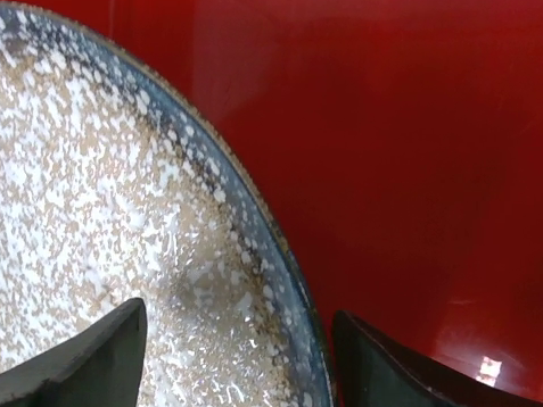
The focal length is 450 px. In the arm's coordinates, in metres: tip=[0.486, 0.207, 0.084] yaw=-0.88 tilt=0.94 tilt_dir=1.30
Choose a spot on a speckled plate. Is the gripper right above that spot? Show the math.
Speckled plate: pixel (67, 190)
Going straight down, the gripper lands at: (234, 318)
Offset right in the image ≈ -0.063 m
Offset up in the image ≈ 0.043 m
Image right, in the arm's axes = (cos(yaw), sin(yaw)) = (cos(-0.88), sin(-0.88)) = (0.637, -0.771)
Image up, in the arm's axes = (-sin(yaw), cos(yaw)) = (0.771, 0.637)
Move = offset right * image right + offset up * image up = -0.063 * (0.637, -0.771) + 0.043 * (0.771, 0.637) = (-0.007, 0.076) m
Target = tip + move = (0.486, 0.207) + (-0.007, 0.076) = (0.479, 0.283) m
Length of the move = sqrt((-0.007)^2 + 0.076^2) = 0.076 m
Lined up (within 0.02 m)? 0.076 >= 0.02, so no
